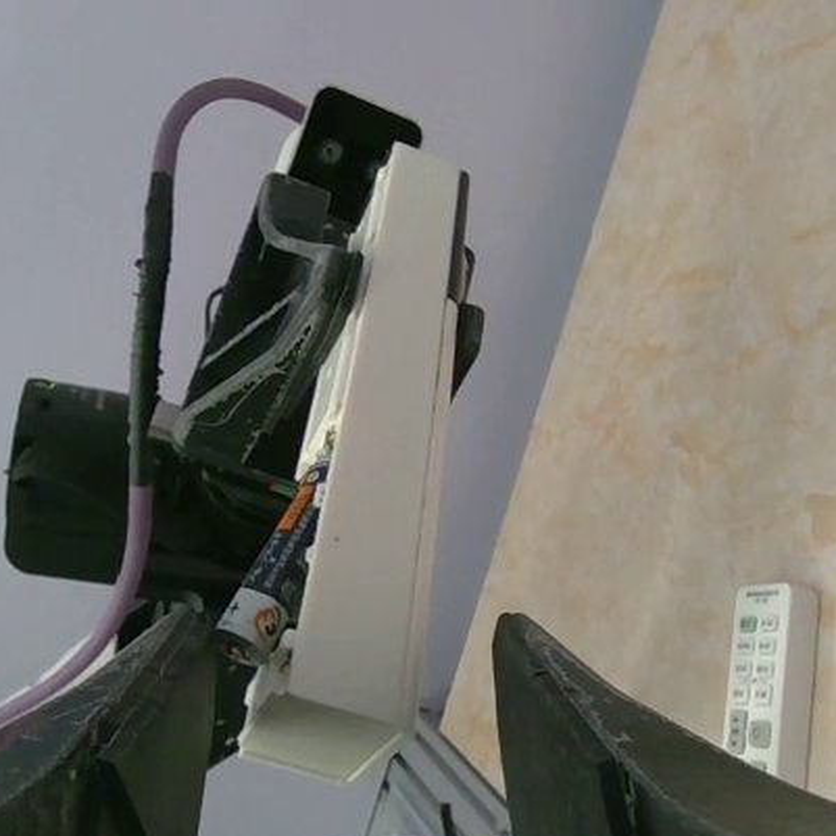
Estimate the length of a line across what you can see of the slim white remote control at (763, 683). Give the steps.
True size ~ 3.7 cm
Opposite edges: (729, 681), (812, 686)
Apparent size = sqrt((812 - 729)**2 + (686 - 681)**2) = 83 px
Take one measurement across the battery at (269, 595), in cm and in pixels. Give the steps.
True size ~ 3.0 cm
Opposite edges: (233, 658), (320, 508)
Apparent size = sqrt((320 - 233)**2 + (658 - 508)**2) = 173 px
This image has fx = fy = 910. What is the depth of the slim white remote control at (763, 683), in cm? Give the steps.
Distance from the camera = focal length * true size / apparent size = 910 * 3.7 / 83 = 40.6 cm
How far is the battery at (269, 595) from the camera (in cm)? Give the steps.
Distance from the camera = focal length * true size / apparent size = 910 * 3.0 / 173 = 15.8 cm
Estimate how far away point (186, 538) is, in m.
0.35
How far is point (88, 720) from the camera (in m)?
0.10
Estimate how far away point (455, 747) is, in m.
0.72
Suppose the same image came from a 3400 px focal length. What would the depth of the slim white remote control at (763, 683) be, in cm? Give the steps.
Distance from the camera = focal length * true size / apparent size = 3400 * 3.7 / 83 = 151.6 cm
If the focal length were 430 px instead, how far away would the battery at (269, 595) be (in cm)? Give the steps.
Distance from the camera = focal length * true size / apparent size = 430 * 3.0 / 173 = 7.5 cm
